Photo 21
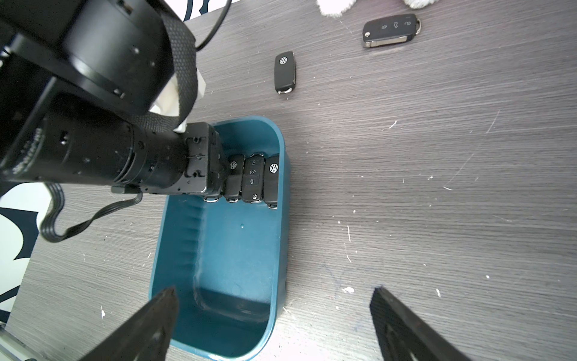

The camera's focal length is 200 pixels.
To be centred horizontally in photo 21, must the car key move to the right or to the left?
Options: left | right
left
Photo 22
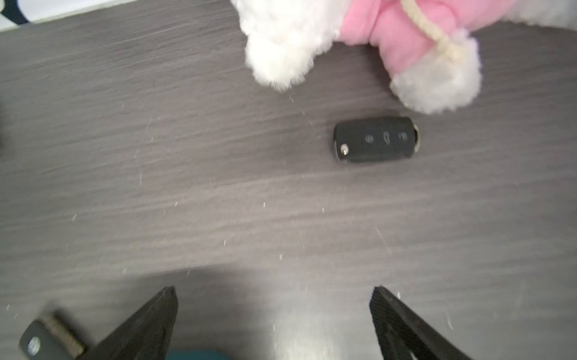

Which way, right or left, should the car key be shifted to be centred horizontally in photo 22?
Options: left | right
left
